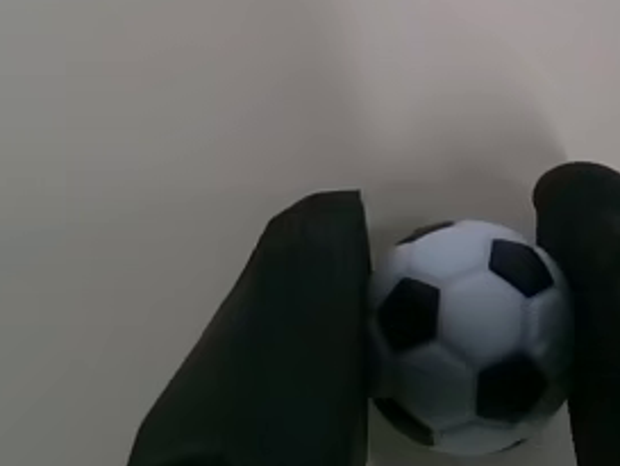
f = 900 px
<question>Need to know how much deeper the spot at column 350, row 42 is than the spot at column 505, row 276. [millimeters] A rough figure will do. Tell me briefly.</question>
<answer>That's about 38 millimetres.</answer>
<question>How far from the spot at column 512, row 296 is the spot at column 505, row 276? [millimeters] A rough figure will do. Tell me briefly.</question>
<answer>That's roughly 2 millimetres.</answer>
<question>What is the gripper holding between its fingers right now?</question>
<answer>a small soccer ball</answer>
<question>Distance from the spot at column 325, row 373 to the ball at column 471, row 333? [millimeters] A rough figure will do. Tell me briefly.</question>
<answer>Close to 16 millimetres.</answer>
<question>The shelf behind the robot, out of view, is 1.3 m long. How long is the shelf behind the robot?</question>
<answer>1.3 m</answer>
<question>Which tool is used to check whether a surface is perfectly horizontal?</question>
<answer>a spirit level</answer>
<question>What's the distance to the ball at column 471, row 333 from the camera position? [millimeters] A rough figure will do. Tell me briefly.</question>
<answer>Around 78 millimetres.</answer>
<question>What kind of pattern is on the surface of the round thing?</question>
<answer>black and white patches</answer>
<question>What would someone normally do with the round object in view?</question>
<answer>It is normally used for playing, such as kicking or tossing it around.</answer>
